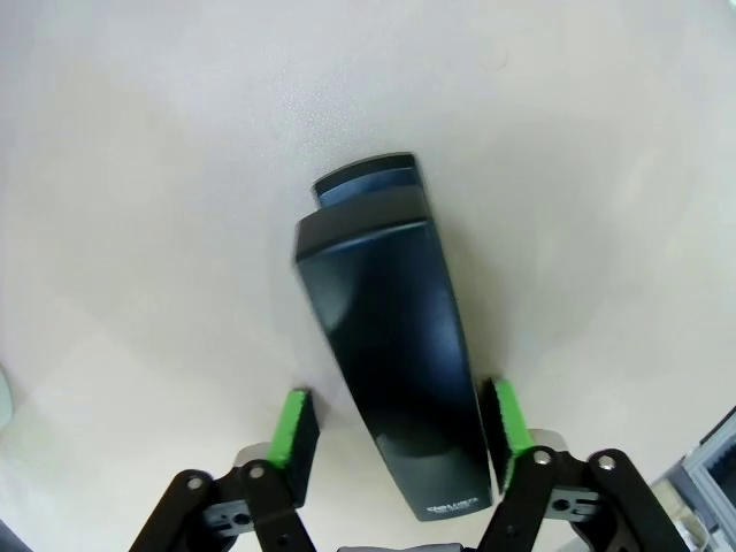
The spot at pixel x=646, y=465 appears at a camera distance of 16.7 cm.
The spot at pixel x=538, y=131 has a depth from the camera of 12.5 cm.
The small black stapler seen at x=392, y=334 lies at roughly 8.5 cm from the camera.
The estimated distance from the small black stapler seen at x=392, y=334 to the spot at pixel x=355, y=151 is 6.9 cm.
